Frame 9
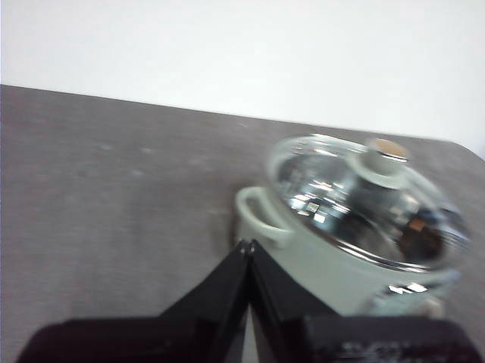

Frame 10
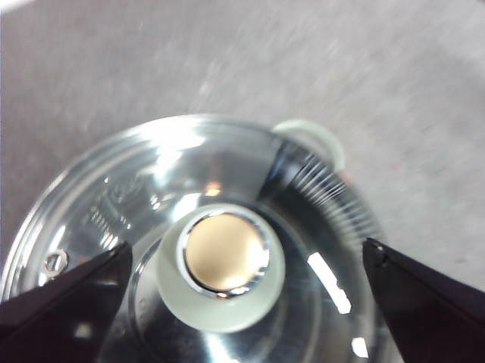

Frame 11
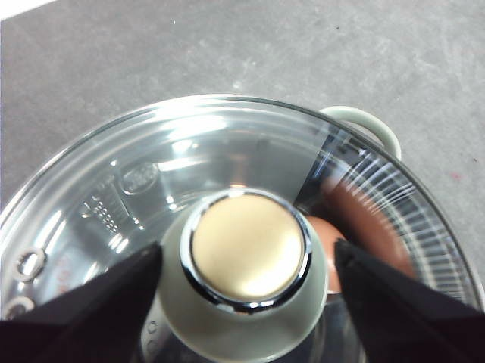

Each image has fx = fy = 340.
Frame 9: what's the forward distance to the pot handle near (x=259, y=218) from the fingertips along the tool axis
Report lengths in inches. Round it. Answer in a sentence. Looking down the gripper's axis, the fingertips are behind the pot handle near (x=259, y=218) by 8 inches.
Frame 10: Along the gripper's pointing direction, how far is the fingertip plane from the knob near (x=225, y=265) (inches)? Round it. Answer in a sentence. Along the tool axis, the knob near (x=225, y=265) sits beyond the tool tip by 1 inch.
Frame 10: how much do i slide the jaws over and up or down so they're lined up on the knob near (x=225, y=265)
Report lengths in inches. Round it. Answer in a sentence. To line the gripper up with the knob near (x=225, y=265), it should move 0 inches to the left and 1 inch down.
